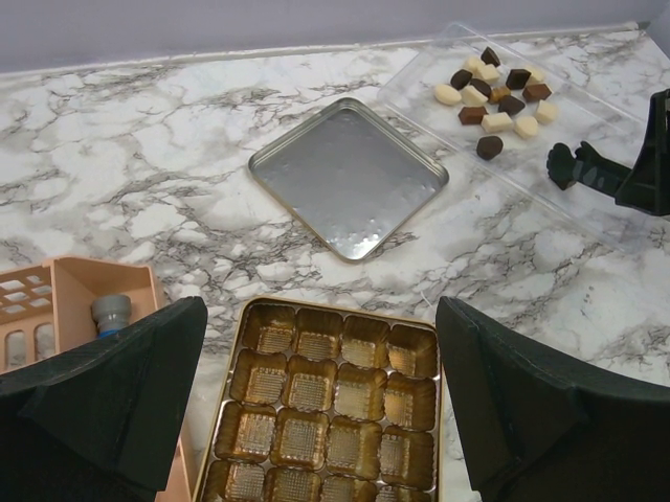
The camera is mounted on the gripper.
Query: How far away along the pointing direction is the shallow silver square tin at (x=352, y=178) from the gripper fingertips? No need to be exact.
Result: 12 in
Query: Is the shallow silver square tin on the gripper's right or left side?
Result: right
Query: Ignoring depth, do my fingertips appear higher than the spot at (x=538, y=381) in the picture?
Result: yes
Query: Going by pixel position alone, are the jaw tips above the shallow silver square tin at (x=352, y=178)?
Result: no
